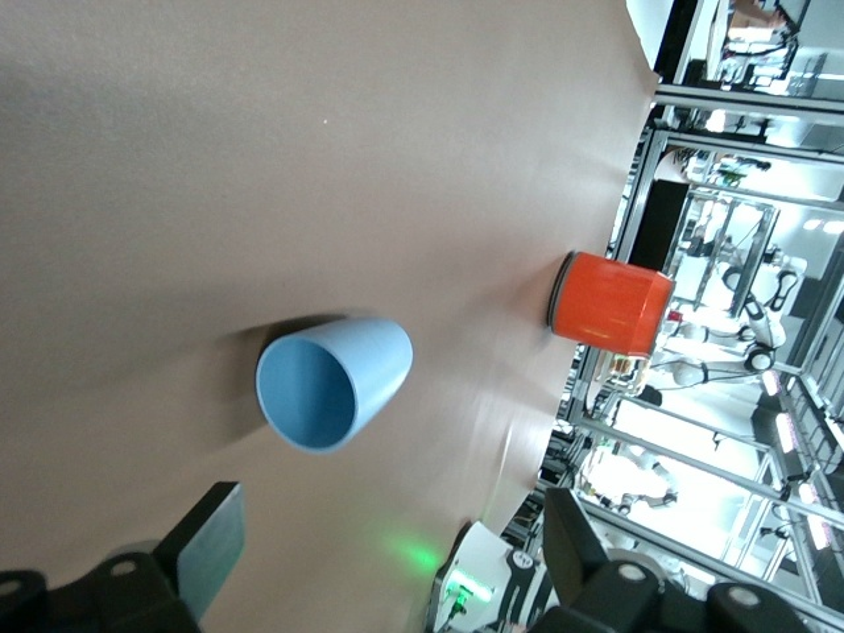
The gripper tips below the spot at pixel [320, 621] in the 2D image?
no

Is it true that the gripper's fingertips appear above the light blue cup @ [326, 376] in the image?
no

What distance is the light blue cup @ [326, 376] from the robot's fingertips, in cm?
22.1

